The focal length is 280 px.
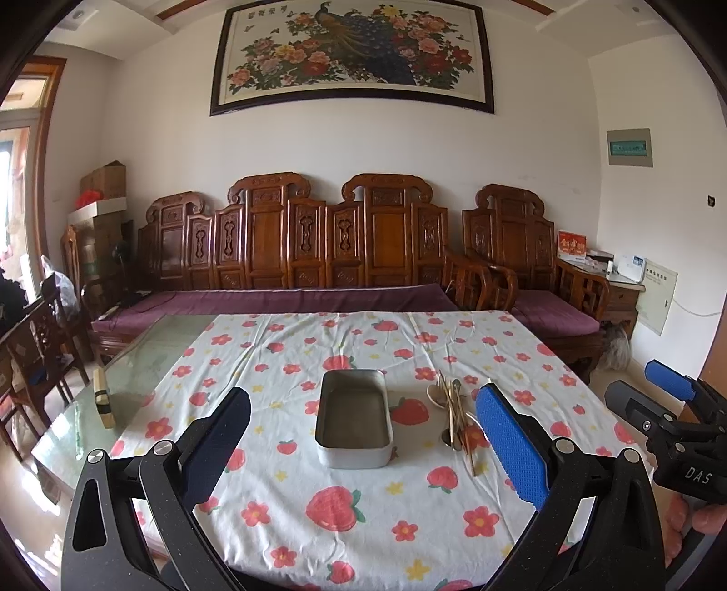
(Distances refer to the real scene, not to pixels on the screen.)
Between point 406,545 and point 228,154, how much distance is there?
6.284 ft

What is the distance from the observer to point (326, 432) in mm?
467

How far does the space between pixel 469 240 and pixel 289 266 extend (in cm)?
106.4

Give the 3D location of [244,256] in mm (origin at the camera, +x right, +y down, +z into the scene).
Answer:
(-700, -315, 1527)

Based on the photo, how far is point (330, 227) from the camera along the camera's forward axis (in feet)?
4.978

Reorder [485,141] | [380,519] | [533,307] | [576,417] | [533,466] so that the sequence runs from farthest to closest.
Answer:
[485,141], [533,307], [576,417], [380,519], [533,466]

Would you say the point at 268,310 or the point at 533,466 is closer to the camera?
the point at 533,466

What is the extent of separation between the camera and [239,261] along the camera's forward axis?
5.021ft

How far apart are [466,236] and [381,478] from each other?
1.475 metres

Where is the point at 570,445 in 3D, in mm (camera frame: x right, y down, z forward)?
(64, 42, 62)

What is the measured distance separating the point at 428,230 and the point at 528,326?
2.561 ft

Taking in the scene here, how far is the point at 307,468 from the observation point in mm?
389

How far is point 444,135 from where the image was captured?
54.54 inches

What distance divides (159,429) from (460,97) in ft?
6.648

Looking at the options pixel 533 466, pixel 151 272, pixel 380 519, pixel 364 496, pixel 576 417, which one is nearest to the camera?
pixel 533 466

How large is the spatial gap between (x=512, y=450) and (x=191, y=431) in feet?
0.356

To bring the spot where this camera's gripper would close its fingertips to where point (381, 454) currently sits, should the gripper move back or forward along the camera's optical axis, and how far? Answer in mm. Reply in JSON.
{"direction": "forward", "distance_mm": 247}

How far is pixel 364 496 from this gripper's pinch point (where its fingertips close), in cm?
32.1

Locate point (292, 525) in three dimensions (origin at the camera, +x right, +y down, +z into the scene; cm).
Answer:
(-9.7, 29.6, 29.0)

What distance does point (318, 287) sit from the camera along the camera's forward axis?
1.570m

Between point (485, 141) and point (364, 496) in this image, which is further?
point (485, 141)

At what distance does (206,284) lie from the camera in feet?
5.071

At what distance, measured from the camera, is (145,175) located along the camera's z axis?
1.377 m

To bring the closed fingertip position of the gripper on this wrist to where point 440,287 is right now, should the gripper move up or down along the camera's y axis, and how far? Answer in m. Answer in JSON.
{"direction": "up", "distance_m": 0.156}

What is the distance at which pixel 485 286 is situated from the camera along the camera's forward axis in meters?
1.022

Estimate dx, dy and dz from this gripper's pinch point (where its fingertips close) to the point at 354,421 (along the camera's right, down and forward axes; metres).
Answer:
(-0.017, 0.174, 0.363)
